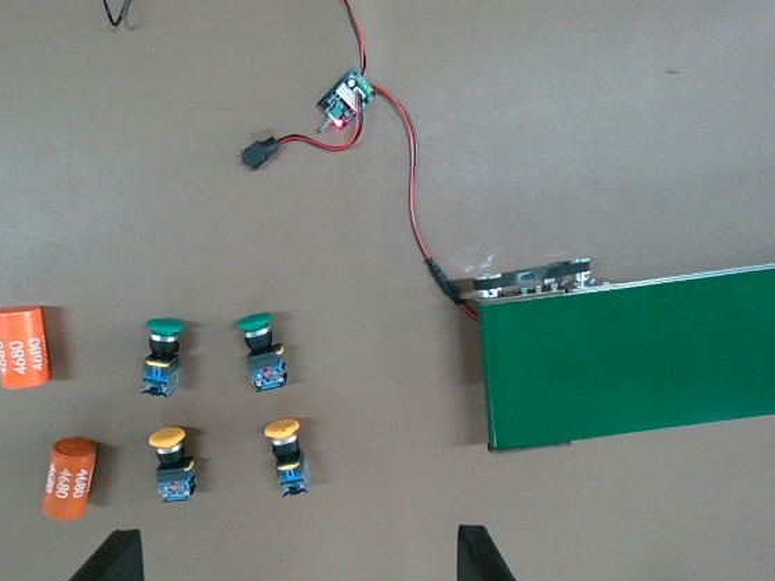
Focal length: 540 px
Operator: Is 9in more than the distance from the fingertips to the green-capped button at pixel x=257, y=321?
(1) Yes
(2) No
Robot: 2
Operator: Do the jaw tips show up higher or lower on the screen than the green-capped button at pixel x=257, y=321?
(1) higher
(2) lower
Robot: 2
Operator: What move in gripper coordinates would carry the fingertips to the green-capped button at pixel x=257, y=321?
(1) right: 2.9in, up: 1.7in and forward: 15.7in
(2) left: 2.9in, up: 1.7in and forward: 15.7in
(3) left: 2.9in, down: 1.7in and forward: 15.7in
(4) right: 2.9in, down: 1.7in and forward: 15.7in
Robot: 2
